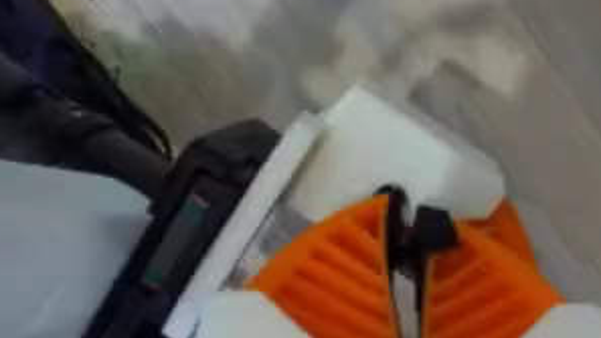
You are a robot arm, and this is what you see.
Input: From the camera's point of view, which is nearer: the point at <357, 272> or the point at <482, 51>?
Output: point at <357, 272>
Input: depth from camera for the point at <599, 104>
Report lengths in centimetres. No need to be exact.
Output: 34
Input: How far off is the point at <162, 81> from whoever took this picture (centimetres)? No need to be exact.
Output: 41
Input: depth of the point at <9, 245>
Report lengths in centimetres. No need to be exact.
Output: 18
